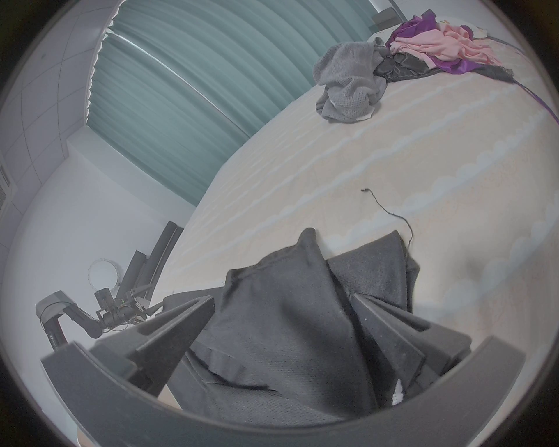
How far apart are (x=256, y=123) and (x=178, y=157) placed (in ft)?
3.738

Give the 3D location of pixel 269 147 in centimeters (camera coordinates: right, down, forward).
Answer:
(-3.1, -25.6, 47.4)

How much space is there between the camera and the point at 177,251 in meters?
0.669

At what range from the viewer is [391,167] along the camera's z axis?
0.129 meters

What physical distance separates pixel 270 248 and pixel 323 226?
0.076 meters

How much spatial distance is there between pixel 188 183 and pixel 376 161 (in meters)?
2.405

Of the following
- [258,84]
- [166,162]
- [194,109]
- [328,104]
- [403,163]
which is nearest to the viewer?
[403,163]

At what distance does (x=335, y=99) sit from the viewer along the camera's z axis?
0.202 metres

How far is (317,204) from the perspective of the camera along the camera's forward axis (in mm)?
178

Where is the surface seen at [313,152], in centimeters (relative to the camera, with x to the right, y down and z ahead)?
(6.3, -12.9, 25.4)

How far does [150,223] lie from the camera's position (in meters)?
1.845

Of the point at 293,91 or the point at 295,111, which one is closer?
the point at 295,111

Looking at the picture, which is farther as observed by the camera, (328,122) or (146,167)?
(146,167)

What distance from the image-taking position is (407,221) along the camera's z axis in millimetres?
96

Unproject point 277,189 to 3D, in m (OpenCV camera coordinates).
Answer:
(-0.002, -0.061, 0.267)

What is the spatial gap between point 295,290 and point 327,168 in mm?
164

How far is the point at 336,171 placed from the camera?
0.184 m

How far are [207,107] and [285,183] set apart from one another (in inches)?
62.70

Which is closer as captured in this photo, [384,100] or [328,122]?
[384,100]

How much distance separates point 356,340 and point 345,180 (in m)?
0.158

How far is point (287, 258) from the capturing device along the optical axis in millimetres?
156

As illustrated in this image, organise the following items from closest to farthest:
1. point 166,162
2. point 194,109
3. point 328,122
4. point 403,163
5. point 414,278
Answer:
point 414,278, point 403,163, point 328,122, point 194,109, point 166,162

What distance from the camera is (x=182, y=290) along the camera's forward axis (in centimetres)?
35.0
